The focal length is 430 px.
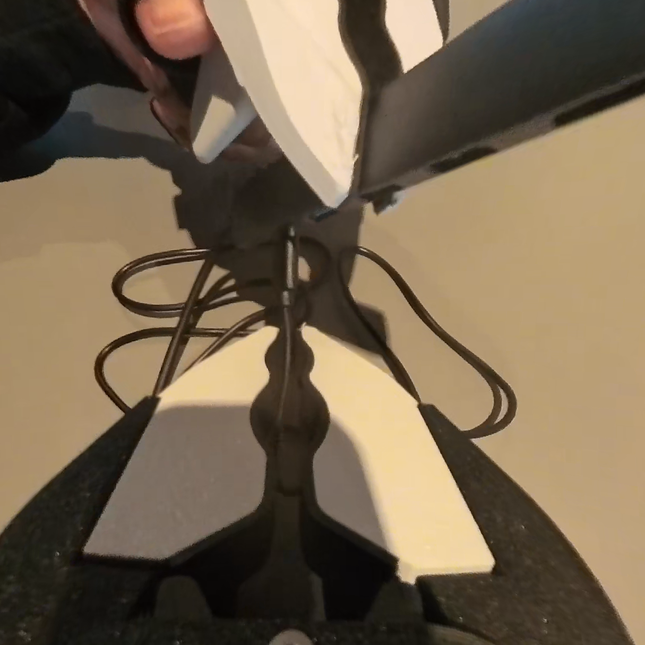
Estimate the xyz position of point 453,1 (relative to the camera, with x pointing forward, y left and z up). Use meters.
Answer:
(0.316, -0.084, 0.213)

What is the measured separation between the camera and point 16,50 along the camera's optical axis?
0.600 feet

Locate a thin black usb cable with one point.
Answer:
(289, 378)

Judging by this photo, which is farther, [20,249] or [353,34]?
[20,249]

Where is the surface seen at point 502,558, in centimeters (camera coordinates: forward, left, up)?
(6.3, -2.6, -3.5)

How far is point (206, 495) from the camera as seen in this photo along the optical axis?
0.223 ft

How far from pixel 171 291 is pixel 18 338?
7.1 centimetres

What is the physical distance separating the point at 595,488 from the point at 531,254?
0.11m

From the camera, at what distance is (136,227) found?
0.21 meters

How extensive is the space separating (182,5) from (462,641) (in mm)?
137

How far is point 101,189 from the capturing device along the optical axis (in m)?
0.23

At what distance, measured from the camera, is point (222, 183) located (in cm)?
23.0

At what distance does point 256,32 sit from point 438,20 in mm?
64

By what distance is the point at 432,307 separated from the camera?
19.9 cm

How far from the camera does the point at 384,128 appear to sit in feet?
0.31

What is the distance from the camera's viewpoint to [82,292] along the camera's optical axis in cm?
19.4

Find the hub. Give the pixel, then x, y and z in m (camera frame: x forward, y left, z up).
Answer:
(551, 36), at (0.068, -0.032, 0.040)
